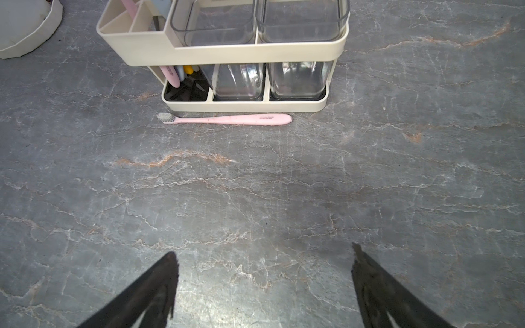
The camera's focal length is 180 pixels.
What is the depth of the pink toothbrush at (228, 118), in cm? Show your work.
True span ≈ 18.3 cm
Edges: (158, 118), (292, 119)
Apparent span = sqrt((292 - 158)^2 + (119 - 118)^2) = 134 px
Depth = focal length * true span / apparent span = 180 * 18.3 / 134 = 24.6 cm
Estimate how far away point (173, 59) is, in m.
0.185
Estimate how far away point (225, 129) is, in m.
0.254
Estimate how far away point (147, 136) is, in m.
0.265
